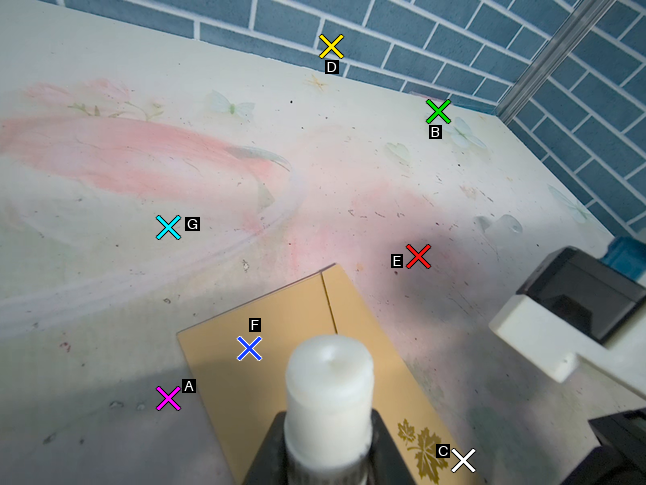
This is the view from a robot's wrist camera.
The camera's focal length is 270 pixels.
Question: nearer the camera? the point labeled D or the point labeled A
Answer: The point labeled A

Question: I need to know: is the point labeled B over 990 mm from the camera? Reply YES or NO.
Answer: NO

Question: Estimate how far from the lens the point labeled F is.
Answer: About 144 mm

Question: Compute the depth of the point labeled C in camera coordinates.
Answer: About 146 mm

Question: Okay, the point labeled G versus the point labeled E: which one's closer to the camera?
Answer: The point labeled G

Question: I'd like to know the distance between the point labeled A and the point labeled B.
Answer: About 530 mm

